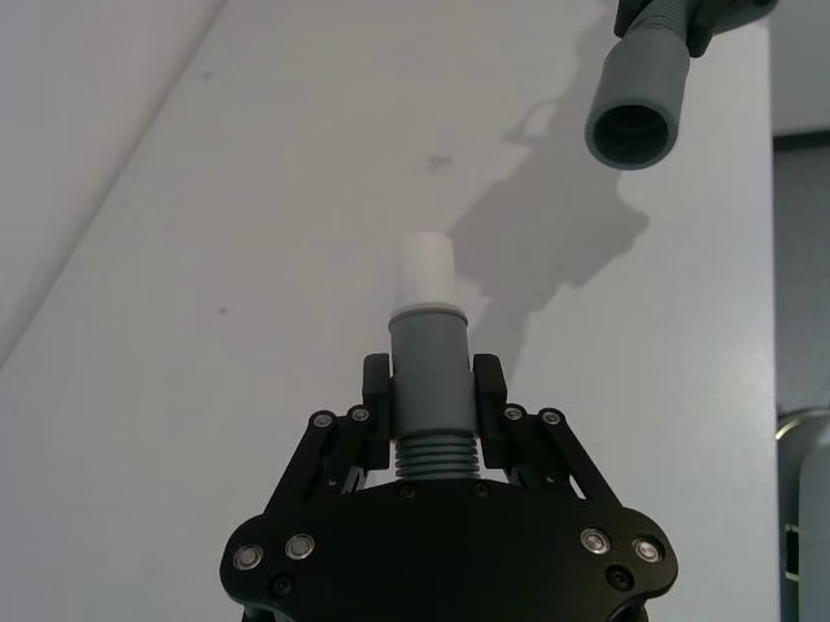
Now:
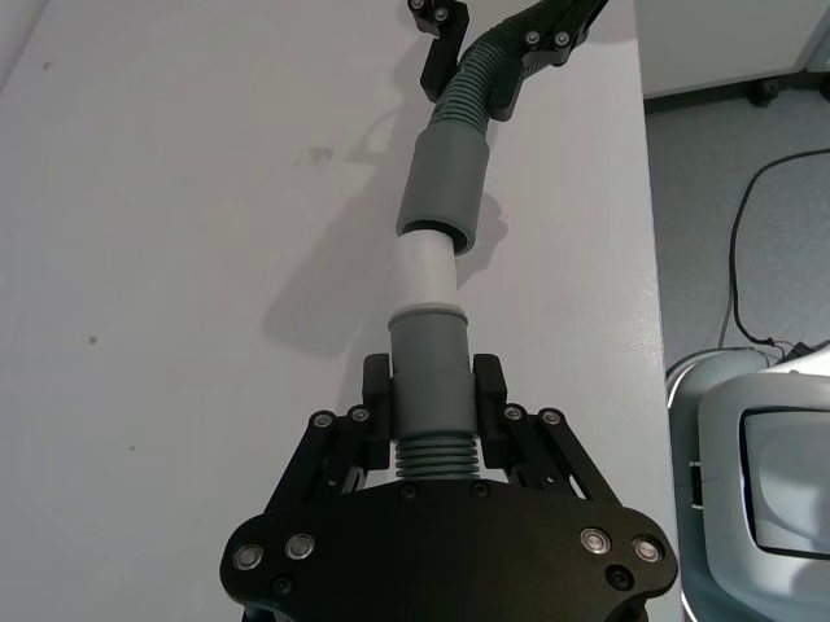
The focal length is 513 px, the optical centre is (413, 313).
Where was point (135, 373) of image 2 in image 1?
[260, 343]
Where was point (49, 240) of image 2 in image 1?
[199, 220]
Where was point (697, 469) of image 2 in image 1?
[794, 535]
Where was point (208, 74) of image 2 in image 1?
[345, 86]
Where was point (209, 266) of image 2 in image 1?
[332, 255]
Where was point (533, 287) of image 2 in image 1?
[641, 305]
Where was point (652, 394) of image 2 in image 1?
[760, 423]
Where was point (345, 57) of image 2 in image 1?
[472, 76]
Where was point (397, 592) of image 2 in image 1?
on the gripper
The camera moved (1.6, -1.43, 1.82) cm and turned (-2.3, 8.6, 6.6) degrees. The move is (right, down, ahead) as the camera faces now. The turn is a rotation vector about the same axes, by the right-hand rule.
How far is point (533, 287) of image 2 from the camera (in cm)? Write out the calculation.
Same point in image 1: (641, 305)
Lens distortion: small
Corrected for the turn = (641, 305) rotated by (2.3, -8.6, -6.6) degrees = (551, 265)
Shift in y = 265 - 287 = -22 px
Pixels from centre = 265 - 313 = -48 px
Depth = (focal length * move down - pixels from centre * move ahead) / shift = (513 * (-1.43) - (-48) * 1.82) / (-22) = (-733.59 - (-87.36)) / (-22) = -646.23 / (-22) = 29.4 cm
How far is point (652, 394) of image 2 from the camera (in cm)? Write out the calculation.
Same point in image 1: (760, 423)
Lens distortion: small
Corrected for the turn = (760, 423) rotated by (2.3, -8.6, -6.6) degrees = (664, 361)
Shift in y = 361 - 394 = -33 px
Pixels from centre = 361 - 313 = 48 px
Depth = (focal length * move down - pixels from centre * move ahead) / shift = (513 * (-1.43) - 48 * 1.82) / (-33) = (-733.59 - 87.36) / (-33) = -820.95 / (-33) = 24.9 cm
